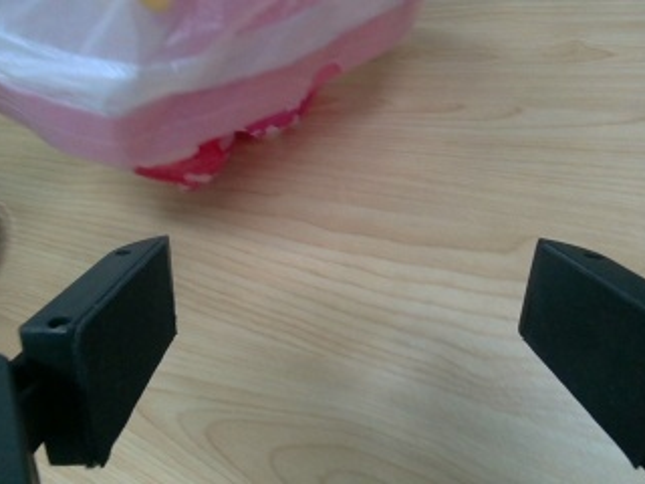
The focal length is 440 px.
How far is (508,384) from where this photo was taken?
16.9 cm

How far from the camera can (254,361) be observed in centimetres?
19.3

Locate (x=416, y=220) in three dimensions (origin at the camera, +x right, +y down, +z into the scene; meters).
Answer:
(0.048, -0.011, 0.227)

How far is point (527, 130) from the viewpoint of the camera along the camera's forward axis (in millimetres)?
253

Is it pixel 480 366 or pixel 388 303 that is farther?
pixel 388 303

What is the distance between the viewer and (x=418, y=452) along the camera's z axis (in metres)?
0.160

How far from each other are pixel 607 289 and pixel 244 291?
0.167m

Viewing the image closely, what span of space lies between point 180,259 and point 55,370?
0.182 meters

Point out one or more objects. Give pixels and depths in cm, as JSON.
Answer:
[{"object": "bag", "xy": [170, 69], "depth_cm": 16.5}]

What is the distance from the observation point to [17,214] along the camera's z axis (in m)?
0.294

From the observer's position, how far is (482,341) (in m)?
0.181

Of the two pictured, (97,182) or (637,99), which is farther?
(97,182)

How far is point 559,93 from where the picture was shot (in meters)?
0.267

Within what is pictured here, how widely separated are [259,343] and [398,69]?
22.3cm

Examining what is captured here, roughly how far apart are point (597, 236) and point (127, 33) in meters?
0.214

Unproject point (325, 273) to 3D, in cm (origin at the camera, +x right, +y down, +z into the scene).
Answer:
(0.1, 1.5, 21.6)

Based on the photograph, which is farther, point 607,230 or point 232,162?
point 232,162

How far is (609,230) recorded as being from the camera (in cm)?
20.2
